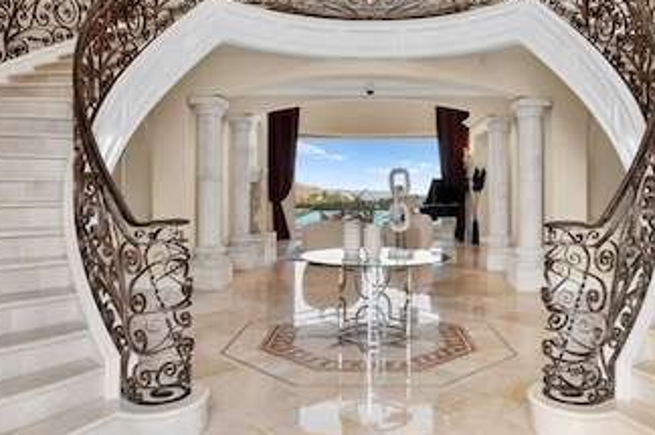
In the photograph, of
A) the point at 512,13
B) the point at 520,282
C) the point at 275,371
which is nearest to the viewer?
the point at 275,371

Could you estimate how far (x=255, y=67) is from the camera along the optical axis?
6493mm

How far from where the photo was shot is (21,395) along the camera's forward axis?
8.42 ft

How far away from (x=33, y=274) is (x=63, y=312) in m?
0.32

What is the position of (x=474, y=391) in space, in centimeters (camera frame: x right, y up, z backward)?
(98, -113, -335)

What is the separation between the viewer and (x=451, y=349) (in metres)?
4.27

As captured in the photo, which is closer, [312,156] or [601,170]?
[601,170]

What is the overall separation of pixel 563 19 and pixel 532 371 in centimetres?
336

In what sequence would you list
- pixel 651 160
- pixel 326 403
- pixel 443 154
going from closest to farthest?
1. pixel 651 160
2. pixel 326 403
3. pixel 443 154

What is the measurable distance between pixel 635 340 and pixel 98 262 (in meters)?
2.94

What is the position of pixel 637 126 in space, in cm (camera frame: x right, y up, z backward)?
(252, 74, -391)

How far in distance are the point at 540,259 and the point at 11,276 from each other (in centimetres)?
565

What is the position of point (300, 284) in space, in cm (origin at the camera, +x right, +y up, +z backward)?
(-33, -92, -738)

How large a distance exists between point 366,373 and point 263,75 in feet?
13.4

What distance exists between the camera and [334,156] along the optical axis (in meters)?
15.0

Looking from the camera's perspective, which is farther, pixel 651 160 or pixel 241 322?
pixel 241 322

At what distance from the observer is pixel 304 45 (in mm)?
5940

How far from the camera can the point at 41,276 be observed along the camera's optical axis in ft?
10.6

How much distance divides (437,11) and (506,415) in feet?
15.1

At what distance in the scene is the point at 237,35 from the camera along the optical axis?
569 centimetres

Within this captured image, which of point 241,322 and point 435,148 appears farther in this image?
point 435,148

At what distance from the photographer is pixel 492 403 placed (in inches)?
124

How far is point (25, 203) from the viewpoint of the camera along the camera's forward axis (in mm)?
3576
